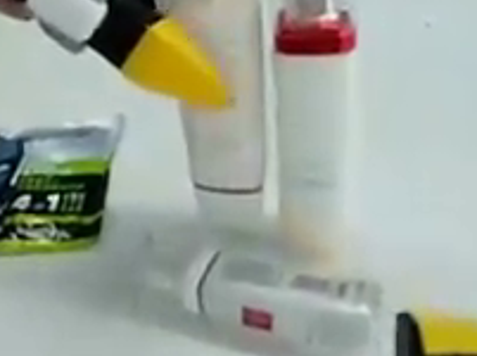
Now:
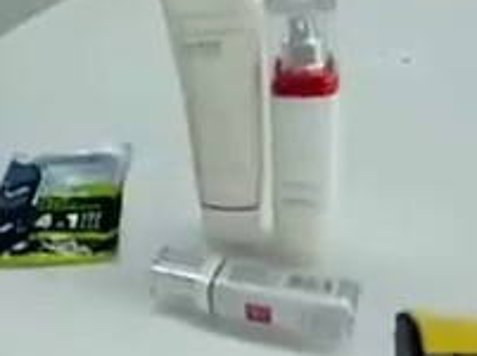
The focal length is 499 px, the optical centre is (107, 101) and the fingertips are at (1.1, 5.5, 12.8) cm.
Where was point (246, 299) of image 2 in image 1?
[243, 300]
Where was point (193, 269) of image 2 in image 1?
[182, 262]
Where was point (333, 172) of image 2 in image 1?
[348, 147]
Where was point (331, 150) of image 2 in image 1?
[345, 121]
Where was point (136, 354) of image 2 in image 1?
out of view
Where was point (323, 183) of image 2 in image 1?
[337, 161]
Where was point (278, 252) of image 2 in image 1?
[284, 244]
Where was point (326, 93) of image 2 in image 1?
[340, 51]
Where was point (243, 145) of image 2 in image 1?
[242, 113]
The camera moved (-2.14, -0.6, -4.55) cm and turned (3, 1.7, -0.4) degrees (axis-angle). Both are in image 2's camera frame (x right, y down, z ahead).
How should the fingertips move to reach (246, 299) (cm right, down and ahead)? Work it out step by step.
Match in image 1: (243, 300)
Lens distortion: noticeable, but triangulation still works here
Without the rotation = (243, 300) rotated by (-3, -1.7, 0.4) degrees = (229, 330)
Disparity in y = 330 - 299 = 31 px
Pixels from centre = 330 - 101 = 229 px
Depth = (focal length × move down - pixels from centre × move ahead) / disparity = (499 × (-0.6) - 229 × (-4.55)) / 31 = (-299.4 - (-1041.95)) / 31 = 742.55 / 31 = 24.0 cm
Right of the camera ≈ 7.3 cm
Down from the camera ≈ 10.3 cm
From the fingertips = (right, down, depth) - fingertips = (7.3, 10.3, 24.0) - (1.1, 5.5, 12.8) = (6.2, 4.8, 11.2) cm
Between the fingers? no
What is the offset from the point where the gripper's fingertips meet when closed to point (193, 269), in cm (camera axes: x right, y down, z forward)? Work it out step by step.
Match in image 1: (182, 262)
Lens distortion: too large to triangulate
Estimated depth ≈ 27.4 cm
Right of the camera ≈ 5.0 cm
Down from the camera ≈ 9.7 cm
From the fingertips = (right, down, depth) - fingertips = (5.0, 9.7, 27.4) - (1.1, 5.5, 12.8) = (3.9, 4.2, 14.6) cm
Between the fingers? no
